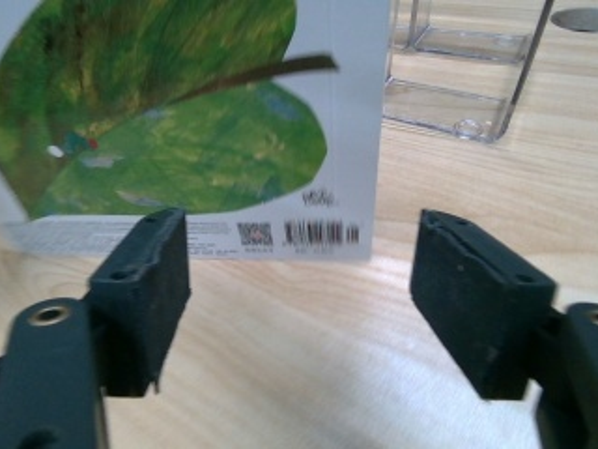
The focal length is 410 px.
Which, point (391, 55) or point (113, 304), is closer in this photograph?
point (113, 304)

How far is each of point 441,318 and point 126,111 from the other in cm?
12.4

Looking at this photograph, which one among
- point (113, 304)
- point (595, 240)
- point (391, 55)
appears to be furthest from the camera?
point (391, 55)

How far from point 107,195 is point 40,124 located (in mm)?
38

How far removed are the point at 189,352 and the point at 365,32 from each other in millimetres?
129

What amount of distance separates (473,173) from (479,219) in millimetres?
35

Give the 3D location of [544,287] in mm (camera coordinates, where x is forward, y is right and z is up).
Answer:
(71, 41, -10)

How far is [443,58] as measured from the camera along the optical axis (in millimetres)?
312

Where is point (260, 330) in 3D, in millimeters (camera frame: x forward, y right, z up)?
(163, -16, -43)

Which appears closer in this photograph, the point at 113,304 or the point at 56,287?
the point at 113,304

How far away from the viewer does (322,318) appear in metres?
0.165

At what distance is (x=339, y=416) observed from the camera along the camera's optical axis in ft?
0.456

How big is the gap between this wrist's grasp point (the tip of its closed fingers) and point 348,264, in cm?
7.5

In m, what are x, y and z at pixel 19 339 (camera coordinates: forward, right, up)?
(0.058, -0.042, -0.017)

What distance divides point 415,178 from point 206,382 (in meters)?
0.146

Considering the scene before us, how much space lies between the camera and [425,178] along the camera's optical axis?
22.0 cm

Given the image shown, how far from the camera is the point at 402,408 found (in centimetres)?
13.9

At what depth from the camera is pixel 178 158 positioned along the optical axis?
0.508 ft

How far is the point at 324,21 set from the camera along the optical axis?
114mm

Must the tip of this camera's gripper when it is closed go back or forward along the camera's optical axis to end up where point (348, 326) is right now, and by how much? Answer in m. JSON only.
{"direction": "forward", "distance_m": 0.050}

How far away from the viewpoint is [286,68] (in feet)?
0.412

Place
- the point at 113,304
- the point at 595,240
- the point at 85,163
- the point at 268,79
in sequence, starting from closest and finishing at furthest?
the point at 113,304, the point at 268,79, the point at 85,163, the point at 595,240

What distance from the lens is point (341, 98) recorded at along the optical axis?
13.1 centimetres

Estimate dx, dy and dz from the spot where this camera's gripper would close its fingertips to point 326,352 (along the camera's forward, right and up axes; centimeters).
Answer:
(4.2, 1.0, -4.2)

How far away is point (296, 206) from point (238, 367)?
66 mm

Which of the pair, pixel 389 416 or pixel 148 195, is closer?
pixel 389 416

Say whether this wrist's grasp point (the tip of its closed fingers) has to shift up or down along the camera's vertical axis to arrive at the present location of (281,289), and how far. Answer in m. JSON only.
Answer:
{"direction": "down", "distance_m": 0.022}
